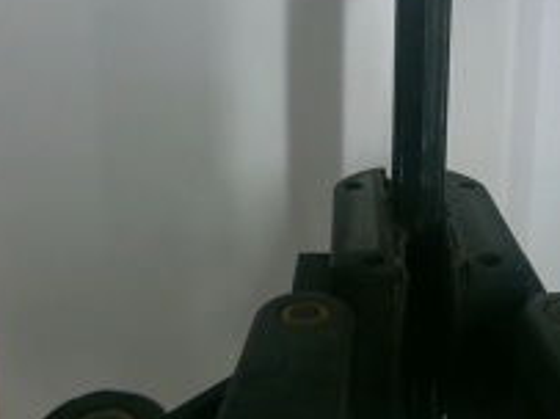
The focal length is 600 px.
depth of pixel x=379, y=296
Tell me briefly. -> In camera coordinates, pixel x=379, y=296 has a depth of 79mm.
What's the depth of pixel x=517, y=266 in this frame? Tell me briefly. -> The picture puts pixel x=517, y=266 at a depth of 77mm.
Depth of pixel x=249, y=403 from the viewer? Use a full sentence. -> Seen from the camera, pixel x=249, y=403 lies at a depth of 60mm.
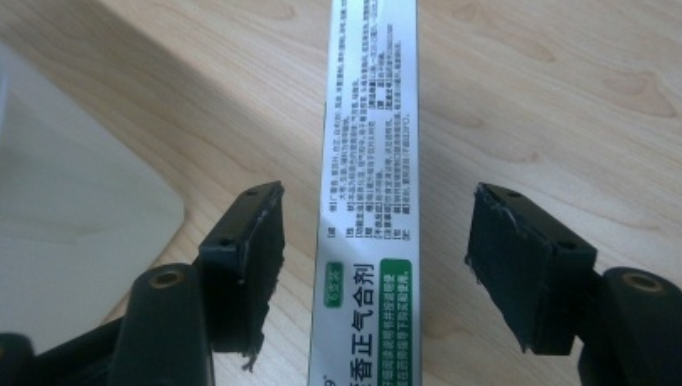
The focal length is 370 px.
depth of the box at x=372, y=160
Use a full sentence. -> In camera coordinates, the box at x=372, y=160 has a depth of 83mm.
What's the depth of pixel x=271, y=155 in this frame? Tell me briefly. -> The picture puts pixel x=271, y=155 at a depth of 206mm.
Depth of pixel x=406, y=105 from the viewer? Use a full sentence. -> Seen from the camera, pixel x=406, y=105 lies at a depth of 85mm.
